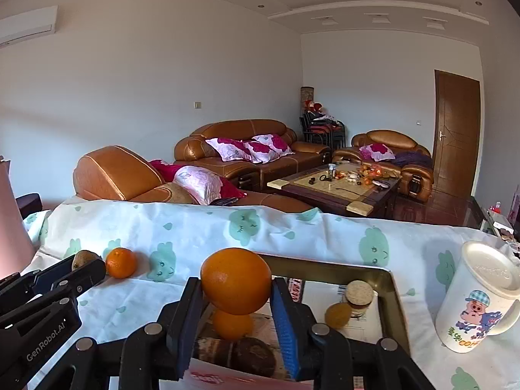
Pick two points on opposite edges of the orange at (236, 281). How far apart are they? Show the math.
True size ~ 3.4 cm
Endpoints: (236, 248), (236, 314)
Apparent size = 314 - 248 = 66 px
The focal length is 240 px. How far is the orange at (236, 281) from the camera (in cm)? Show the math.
Distance = focal length * true size / apparent size = 240 * 3.4 / 66 = 12.4 cm
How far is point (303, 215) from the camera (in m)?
0.340
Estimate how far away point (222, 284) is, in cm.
11.2
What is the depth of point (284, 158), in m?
2.811
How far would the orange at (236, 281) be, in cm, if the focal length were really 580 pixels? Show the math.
Distance = focal length * true size / apparent size = 580 * 3.4 / 66 = 29.9 cm
